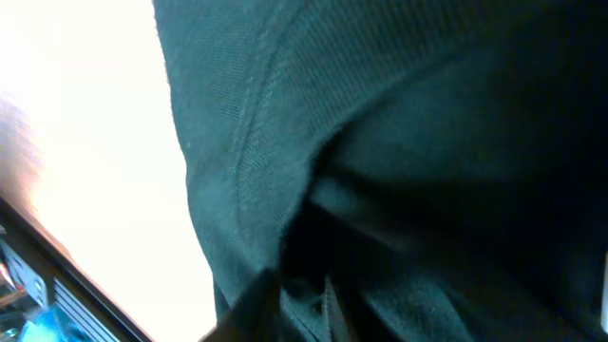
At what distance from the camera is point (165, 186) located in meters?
0.21

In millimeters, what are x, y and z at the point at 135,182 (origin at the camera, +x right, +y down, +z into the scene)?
(-121, 10, 224)

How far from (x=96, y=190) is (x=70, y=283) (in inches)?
6.49

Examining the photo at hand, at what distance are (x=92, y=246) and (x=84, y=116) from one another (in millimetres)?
154

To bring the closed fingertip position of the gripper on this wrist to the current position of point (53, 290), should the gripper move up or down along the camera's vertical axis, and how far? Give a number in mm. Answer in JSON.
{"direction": "down", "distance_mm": 104}

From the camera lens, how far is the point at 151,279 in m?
0.27

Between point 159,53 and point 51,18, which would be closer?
point 159,53

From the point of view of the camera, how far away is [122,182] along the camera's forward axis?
0.23 meters

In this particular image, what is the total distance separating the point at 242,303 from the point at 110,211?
0.800 ft

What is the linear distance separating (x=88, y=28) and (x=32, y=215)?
0.945ft

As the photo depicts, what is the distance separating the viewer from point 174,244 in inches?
9.11

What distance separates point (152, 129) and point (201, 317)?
16.2 centimetres

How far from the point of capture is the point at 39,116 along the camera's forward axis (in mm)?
256

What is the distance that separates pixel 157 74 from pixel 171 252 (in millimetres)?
137

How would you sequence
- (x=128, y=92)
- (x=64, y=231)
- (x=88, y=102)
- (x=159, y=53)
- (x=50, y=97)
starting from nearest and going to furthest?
1. (x=159, y=53)
2. (x=128, y=92)
3. (x=88, y=102)
4. (x=50, y=97)
5. (x=64, y=231)

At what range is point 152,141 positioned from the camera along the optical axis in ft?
0.64

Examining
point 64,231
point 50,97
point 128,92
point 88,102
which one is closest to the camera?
point 128,92

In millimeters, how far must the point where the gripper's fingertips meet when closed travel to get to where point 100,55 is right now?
187

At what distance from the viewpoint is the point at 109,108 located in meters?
0.20

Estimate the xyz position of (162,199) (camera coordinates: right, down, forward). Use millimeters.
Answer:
(-97, 21, 215)

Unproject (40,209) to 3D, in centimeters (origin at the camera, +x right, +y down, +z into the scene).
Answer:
(-28.9, 4.4, 33.7)

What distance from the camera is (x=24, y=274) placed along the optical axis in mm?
349

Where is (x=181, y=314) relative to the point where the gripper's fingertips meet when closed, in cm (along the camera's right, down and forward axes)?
(-10.5, 9.4, 17.6)

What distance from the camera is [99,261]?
1.030 ft

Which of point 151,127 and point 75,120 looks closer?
point 151,127

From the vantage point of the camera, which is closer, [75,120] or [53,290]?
[75,120]
